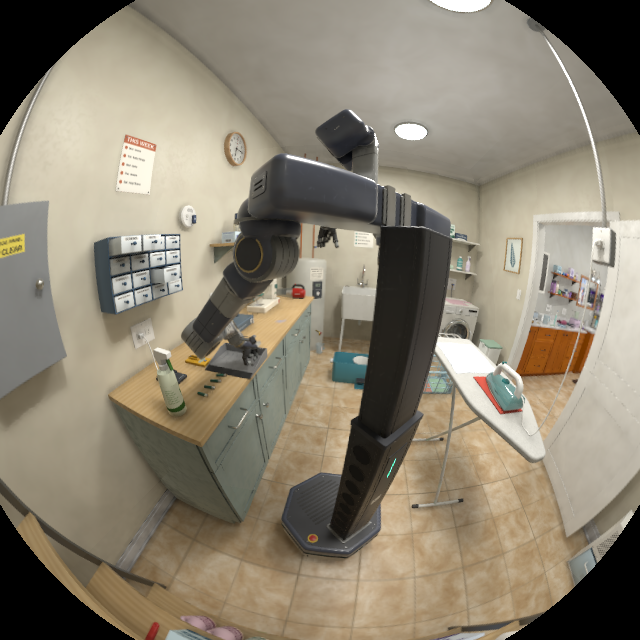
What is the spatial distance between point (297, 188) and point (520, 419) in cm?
107.4

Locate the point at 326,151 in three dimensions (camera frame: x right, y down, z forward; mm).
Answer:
(85, -2209, 2337)

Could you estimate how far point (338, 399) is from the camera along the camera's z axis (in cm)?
211.3

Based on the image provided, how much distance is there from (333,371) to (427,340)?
204.9 cm

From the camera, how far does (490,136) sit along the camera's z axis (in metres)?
1.13

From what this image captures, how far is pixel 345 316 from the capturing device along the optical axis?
2.87 meters

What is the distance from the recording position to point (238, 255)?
0.36m

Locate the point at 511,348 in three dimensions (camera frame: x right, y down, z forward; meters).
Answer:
(2.267, 0.337, 1.934)

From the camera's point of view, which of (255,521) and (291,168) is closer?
(291,168)

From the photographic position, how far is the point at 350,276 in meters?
3.27

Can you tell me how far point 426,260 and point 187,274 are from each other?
1292mm

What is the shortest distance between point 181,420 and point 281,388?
95.6cm

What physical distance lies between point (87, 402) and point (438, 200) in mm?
4090

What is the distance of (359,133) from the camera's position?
0.34 metres

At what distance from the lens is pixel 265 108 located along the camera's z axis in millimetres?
1301

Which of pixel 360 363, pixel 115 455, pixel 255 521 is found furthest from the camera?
pixel 360 363

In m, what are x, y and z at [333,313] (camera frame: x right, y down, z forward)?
(0.212, -0.102, 3.494)

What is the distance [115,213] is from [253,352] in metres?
0.92

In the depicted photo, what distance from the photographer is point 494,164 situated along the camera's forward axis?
1.62 m

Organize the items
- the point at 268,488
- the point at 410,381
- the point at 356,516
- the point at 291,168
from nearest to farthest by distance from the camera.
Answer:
the point at 291,168 → the point at 410,381 → the point at 356,516 → the point at 268,488

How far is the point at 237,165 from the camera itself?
137.5 cm

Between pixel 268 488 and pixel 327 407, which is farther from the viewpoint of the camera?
pixel 327 407

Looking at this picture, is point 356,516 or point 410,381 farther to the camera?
point 356,516
